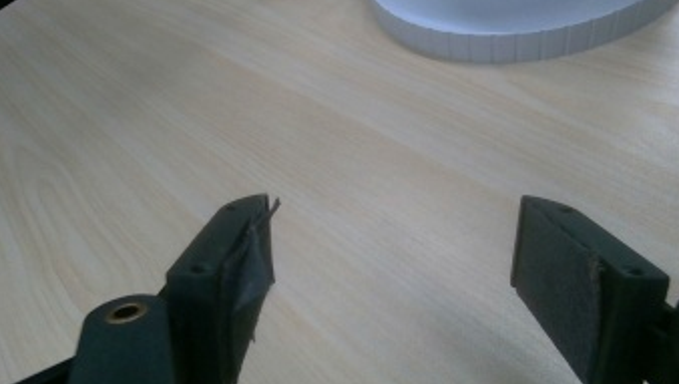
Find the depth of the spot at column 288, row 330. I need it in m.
0.156 m.
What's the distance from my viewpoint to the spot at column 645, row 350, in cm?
6.8 cm.
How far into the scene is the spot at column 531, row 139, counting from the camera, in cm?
17.2 cm.
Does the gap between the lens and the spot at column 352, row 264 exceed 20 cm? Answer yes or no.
No.
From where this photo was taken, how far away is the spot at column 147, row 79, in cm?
27.8 cm.
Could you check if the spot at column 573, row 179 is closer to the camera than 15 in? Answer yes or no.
Yes.
